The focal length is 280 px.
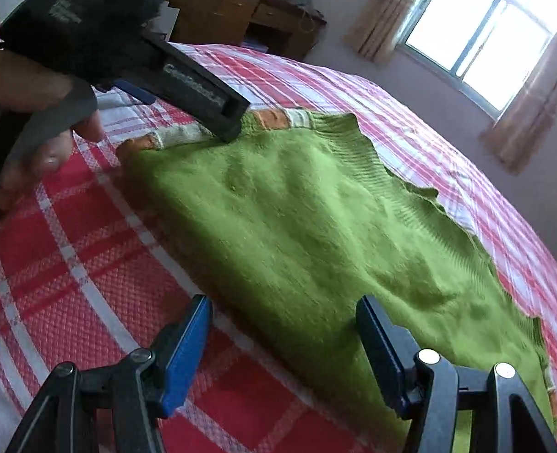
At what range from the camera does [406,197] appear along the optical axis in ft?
0.867

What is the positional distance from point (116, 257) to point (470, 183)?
778 mm

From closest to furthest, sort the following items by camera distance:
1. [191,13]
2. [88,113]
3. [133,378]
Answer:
[133,378] → [88,113] → [191,13]

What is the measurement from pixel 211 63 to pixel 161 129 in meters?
0.259

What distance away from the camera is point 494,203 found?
2.137 feet

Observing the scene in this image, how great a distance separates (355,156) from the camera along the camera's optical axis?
0.269 metres

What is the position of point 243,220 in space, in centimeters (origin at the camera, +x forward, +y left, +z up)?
(13.9, 1.7, 0.3)

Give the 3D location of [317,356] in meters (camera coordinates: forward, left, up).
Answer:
(0.106, -0.016, -0.053)

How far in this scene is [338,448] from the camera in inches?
3.61

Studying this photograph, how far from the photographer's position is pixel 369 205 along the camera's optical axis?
0.673 feet

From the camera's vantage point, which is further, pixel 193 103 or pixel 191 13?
pixel 191 13

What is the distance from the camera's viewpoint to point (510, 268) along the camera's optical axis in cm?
35.6

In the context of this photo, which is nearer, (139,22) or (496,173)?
(139,22)

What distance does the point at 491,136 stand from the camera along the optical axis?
147.5 cm

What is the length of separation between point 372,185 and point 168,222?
0.607 feet

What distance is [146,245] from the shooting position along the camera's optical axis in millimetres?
126

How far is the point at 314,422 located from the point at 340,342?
38 mm

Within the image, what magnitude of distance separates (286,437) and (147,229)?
0.116 m

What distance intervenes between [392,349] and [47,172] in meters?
0.184

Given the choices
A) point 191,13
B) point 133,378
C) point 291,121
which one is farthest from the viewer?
point 191,13

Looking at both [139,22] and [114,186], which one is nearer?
[139,22]

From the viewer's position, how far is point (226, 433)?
0.083 meters

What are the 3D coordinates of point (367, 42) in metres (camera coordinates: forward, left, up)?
(1.731, -0.671, 1.395)
